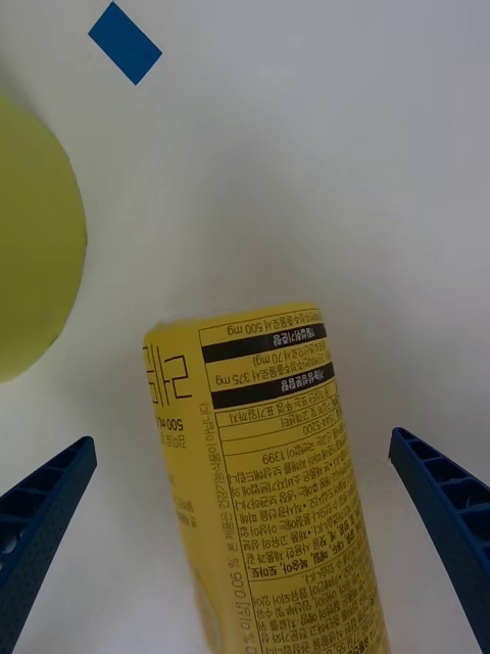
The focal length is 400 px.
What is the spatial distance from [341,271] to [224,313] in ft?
0.176

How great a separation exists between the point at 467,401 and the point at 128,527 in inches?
6.47

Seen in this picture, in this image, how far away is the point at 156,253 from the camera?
0.186 m

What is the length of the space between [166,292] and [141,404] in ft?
0.178

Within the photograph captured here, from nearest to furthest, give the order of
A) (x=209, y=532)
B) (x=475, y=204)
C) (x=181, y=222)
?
(x=209, y=532), (x=475, y=204), (x=181, y=222)

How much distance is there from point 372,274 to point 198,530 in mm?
114

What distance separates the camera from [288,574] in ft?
0.364

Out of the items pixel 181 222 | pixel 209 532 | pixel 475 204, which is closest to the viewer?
pixel 209 532

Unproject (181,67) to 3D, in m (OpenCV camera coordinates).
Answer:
(-0.028, -0.118, 0.180)

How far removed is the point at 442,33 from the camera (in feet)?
0.503

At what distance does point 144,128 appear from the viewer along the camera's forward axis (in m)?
0.185

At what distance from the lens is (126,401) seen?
19.2 cm

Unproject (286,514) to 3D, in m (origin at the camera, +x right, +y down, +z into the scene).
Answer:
(0.012, 0.052, 0.112)

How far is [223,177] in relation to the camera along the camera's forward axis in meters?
0.177

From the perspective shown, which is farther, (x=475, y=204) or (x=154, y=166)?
(x=154, y=166)

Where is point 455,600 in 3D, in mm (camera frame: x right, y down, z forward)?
(85, 109, 159)

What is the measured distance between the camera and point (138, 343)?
0.190 m

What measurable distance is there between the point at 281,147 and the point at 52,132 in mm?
116

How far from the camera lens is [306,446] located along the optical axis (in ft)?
0.377

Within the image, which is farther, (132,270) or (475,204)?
(132,270)

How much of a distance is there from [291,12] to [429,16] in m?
0.055

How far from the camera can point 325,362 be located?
0.126 metres

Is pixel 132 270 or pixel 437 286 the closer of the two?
pixel 437 286
